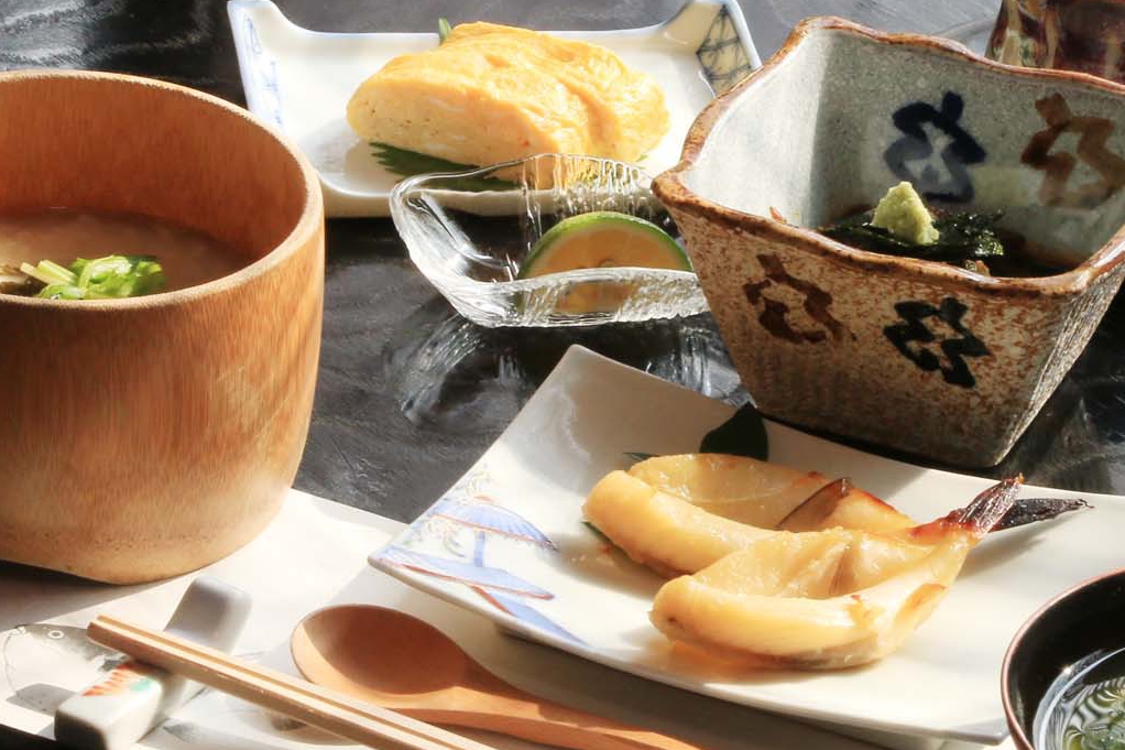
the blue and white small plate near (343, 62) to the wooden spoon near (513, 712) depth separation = 287 mm
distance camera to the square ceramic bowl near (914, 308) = 710 mm
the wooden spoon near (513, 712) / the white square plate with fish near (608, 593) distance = 46 mm
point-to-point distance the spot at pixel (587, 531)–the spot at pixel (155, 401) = 112 mm
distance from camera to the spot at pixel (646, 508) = 670 mm
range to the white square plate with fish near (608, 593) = 665 mm
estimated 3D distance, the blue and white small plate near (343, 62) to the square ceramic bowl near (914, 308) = 288 mm
